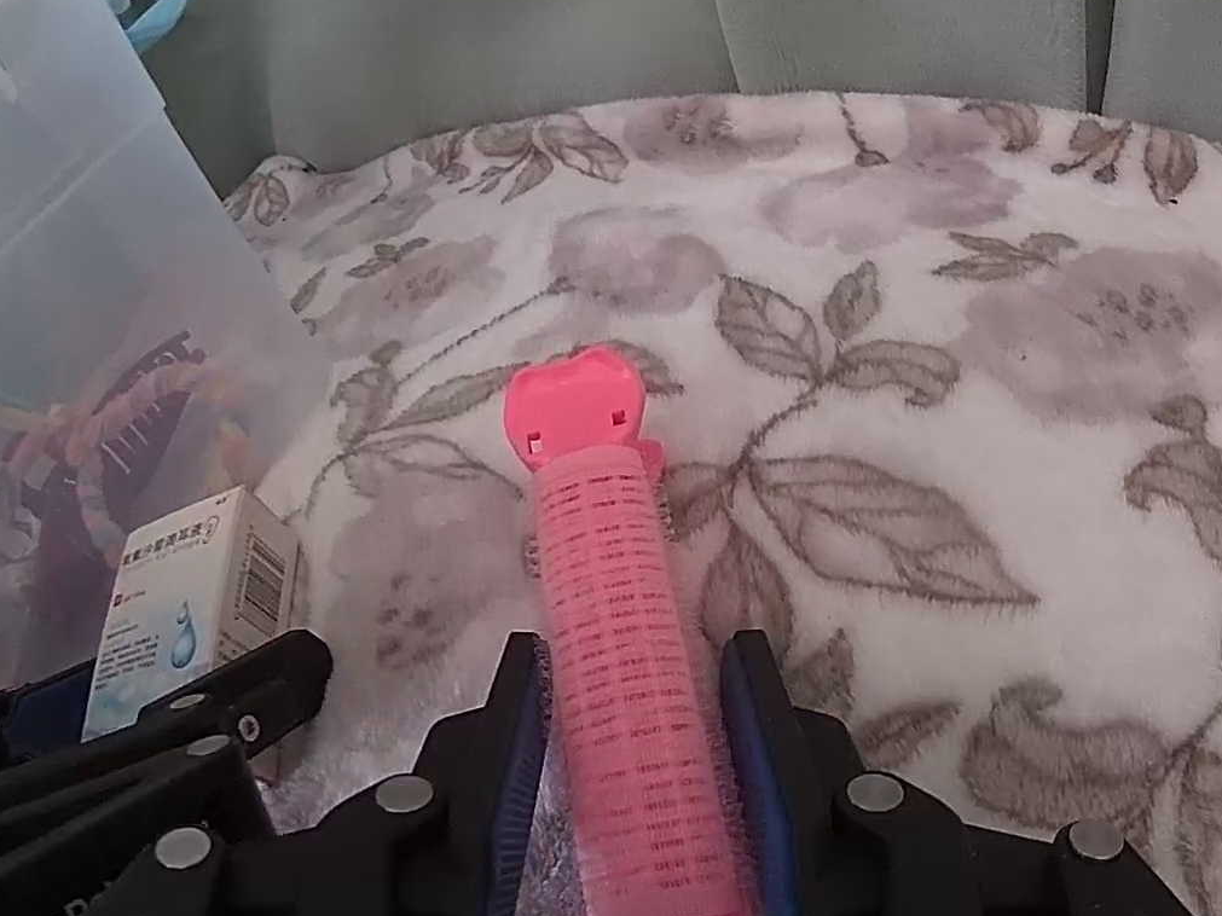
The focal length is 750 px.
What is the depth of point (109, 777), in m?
0.092
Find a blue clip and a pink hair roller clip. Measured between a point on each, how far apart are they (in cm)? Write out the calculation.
Blue clip: pixel (160, 12), depth ≈ 17.3 cm
Pink hair roller clip: pixel (625, 659), depth ≈ 10.9 cm
Offset in the image plane ≈ 22.8 cm
Depth offset = 17.3 − 10.9 = 6.4 cm
Total distance = √(offset in the image plane² + depth offset²) = √(22.8² + 6.4²) = 23.7 cm
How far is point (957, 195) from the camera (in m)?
0.179
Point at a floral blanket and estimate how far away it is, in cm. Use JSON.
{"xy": [1157, 453], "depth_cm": 11.6}
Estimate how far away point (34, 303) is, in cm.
13.8
